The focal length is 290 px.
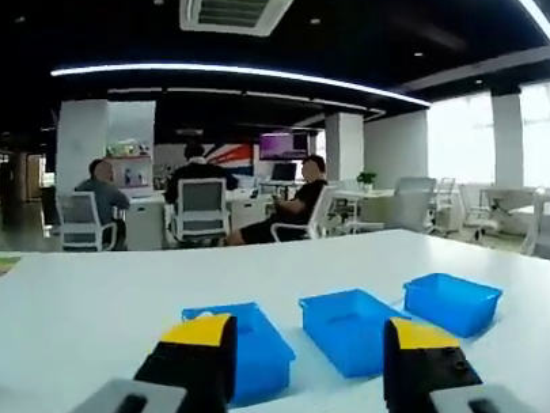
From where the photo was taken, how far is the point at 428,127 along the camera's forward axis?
4.37m

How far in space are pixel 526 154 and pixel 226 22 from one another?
426.5 centimetres

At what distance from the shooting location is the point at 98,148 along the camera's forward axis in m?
3.71

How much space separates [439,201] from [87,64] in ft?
17.70

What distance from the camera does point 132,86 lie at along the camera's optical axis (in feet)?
12.86

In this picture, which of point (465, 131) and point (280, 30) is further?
point (465, 131)

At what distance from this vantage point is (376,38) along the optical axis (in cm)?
267.0

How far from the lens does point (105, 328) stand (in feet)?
1.40

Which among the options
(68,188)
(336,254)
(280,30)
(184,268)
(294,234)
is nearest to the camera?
(184,268)

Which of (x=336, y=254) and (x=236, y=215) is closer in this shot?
(x=336, y=254)

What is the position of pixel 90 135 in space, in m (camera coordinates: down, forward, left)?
(-1.033, 3.662, 2.875)

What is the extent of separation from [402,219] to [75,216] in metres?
2.70

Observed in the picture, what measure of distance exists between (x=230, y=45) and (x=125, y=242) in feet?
8.06

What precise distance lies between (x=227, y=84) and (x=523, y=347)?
4725 mm

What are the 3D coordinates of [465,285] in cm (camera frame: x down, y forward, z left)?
(16.7, 47.0, -37.6)

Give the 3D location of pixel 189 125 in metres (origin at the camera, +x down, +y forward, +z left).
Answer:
(-1.378, 4.713, 1.510)

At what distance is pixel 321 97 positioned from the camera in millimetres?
4669

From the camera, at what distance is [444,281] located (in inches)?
20.41

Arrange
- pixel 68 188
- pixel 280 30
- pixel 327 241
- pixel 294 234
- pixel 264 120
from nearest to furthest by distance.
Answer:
pixel 327 241
pixel 294 234
pixel 280 30
pixel 68 188
pixel 264 120

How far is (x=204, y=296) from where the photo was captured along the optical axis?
2.006 feet

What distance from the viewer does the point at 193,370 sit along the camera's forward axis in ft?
0.25

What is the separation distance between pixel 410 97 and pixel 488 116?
1.36 meters

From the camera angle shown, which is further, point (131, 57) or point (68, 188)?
point (68, 188)
